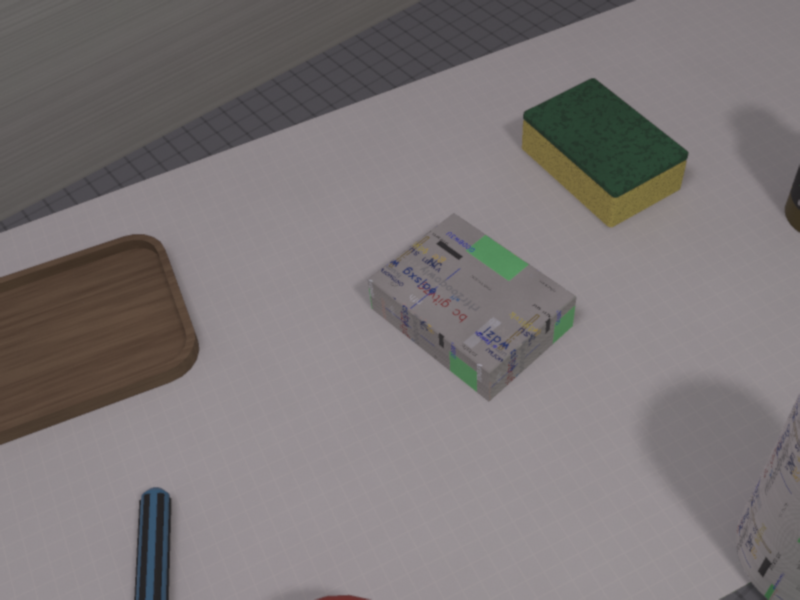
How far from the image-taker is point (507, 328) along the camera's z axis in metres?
0.503

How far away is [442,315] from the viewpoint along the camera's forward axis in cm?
51.1

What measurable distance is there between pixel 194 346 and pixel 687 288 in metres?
0.279

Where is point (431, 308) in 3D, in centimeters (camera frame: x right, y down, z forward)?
(1.7, 0.5, 51.5)

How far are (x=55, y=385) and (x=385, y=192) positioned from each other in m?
0.229

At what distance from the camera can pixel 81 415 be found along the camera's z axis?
0.520m

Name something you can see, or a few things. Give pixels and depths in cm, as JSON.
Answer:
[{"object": "sponge", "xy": [603, 151], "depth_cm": 57.5}]

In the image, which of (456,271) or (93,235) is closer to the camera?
(456,271)

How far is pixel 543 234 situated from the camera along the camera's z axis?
1.903ft

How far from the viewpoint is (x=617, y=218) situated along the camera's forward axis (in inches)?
22.58

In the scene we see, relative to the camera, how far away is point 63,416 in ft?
1.689

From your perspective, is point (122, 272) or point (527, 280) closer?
point (527, 280)

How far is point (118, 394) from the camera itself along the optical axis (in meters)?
0.520

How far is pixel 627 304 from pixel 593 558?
0.507 feet

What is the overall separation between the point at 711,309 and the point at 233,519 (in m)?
0.283

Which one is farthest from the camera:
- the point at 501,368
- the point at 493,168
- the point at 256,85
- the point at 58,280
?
the point at 256,85

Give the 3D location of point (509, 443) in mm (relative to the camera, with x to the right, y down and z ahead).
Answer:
(56, 73, 493)

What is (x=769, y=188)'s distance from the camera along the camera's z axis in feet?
1.942
